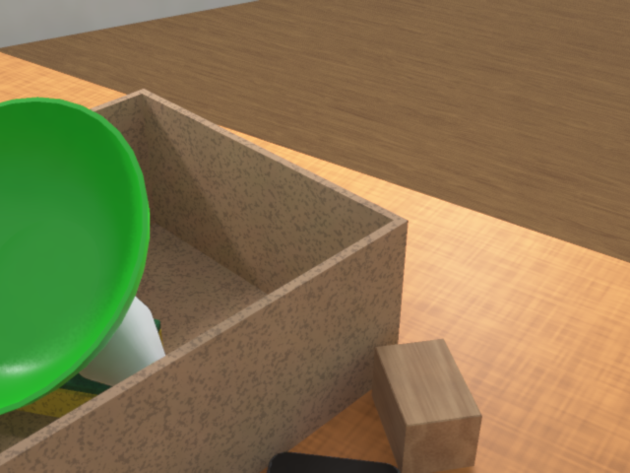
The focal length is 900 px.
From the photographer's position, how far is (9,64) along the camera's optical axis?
1.017 m

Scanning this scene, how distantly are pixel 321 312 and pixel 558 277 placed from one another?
260 mm

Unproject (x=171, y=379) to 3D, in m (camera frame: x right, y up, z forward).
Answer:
(-0.069, -0.069, 0.433)

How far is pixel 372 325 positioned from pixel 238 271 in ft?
0.522

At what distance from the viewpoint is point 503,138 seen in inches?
107.45

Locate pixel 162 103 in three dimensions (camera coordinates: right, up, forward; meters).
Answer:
(-0.113, 0.098, 0.662)

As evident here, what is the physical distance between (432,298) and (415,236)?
8.2 cm

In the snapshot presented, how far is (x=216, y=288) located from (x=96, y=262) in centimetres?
16.5

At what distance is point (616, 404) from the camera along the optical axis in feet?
1.900

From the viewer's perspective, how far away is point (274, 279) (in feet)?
2.133

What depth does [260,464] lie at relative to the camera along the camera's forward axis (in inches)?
20.65

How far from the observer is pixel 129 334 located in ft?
1.657

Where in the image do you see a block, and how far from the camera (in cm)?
[425,407], 51.5 cm

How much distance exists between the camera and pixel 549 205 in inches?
95.08

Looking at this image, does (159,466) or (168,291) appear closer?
(159,466)

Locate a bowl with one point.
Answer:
[3, 258]

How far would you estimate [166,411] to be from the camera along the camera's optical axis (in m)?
0.441
